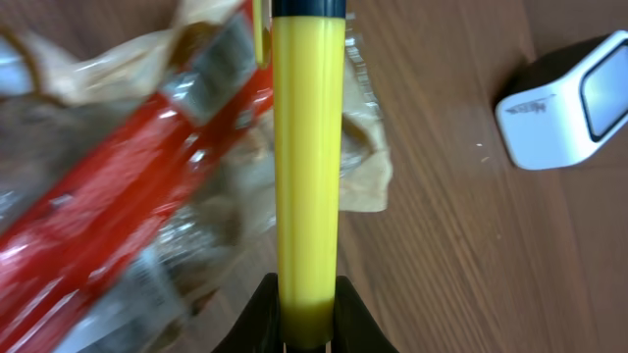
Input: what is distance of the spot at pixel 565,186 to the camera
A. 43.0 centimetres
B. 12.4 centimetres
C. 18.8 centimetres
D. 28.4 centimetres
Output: A
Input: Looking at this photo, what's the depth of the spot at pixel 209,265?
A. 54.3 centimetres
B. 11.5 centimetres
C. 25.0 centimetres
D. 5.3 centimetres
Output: B
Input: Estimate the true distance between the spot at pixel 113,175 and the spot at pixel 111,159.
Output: 0.4 centimetres
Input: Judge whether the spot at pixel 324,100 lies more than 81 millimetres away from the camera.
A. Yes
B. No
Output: B
